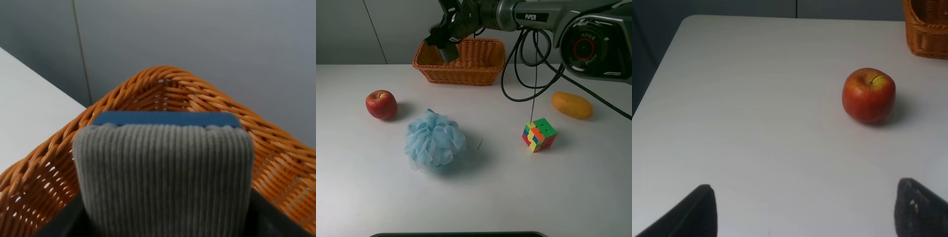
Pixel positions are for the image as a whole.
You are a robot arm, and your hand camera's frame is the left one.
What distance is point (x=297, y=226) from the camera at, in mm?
About 95 mm from the camera.
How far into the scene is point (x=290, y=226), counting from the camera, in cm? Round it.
About 10 cm.
